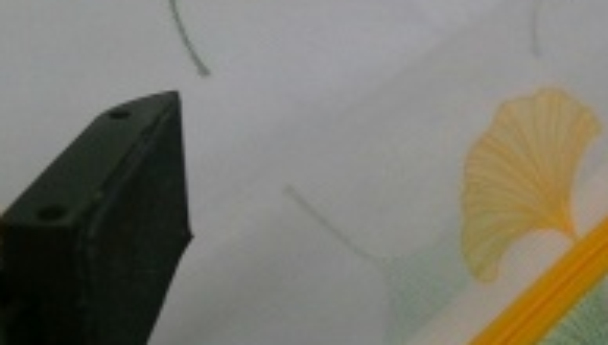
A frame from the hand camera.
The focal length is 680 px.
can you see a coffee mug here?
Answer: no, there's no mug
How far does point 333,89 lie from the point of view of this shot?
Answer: 18.1 cm
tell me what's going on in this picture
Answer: it's a close-up of a pale, fabric-like surface printed with yellow-orange and faint green fan-shaped leaves. a dark gripper finger comes in from the lower left, and a bright orange strip cuts across the bottom right corner. nothing is clearly being held.
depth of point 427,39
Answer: 19.0 cm
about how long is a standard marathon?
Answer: about 42 kilometres, or 26 miles
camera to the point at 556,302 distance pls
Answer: 17.1 cm
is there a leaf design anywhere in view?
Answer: yes, there's a fan-shaped leaf design on the pale surface.
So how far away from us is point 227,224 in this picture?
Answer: 16.7 cm
